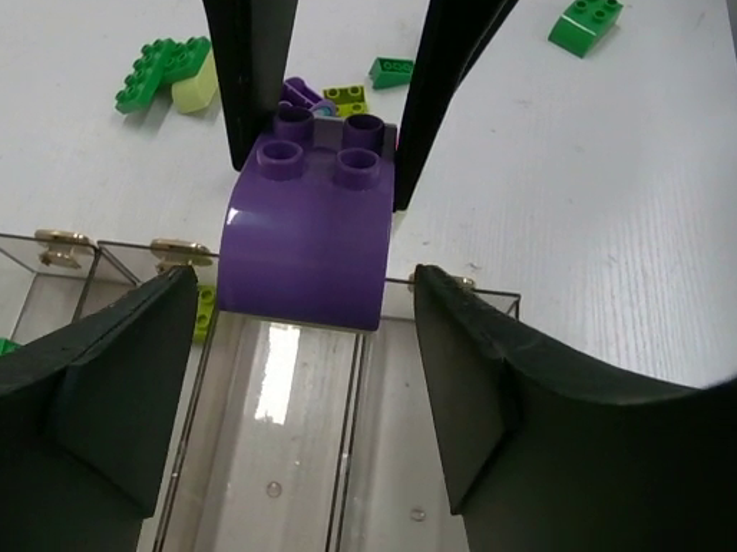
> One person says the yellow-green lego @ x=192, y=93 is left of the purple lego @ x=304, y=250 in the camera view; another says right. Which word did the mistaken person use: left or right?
right
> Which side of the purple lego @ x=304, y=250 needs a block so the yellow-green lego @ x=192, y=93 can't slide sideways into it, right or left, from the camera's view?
left
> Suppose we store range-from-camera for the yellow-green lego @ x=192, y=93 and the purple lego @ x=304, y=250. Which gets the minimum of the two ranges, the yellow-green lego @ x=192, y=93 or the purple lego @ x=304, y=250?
the purple lego
